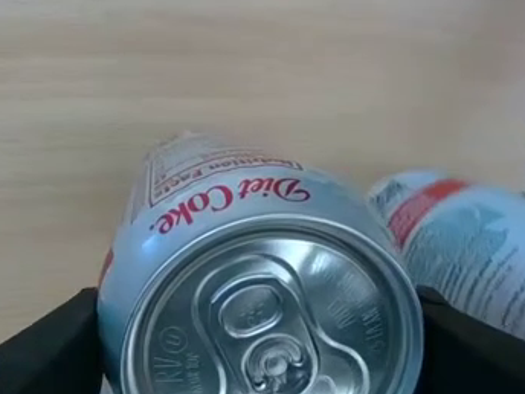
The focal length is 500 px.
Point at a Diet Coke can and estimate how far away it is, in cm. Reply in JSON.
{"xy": [254, 342], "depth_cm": 8.4}
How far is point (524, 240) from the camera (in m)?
0.124
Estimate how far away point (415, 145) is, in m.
0.209
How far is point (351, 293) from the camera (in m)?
0.083
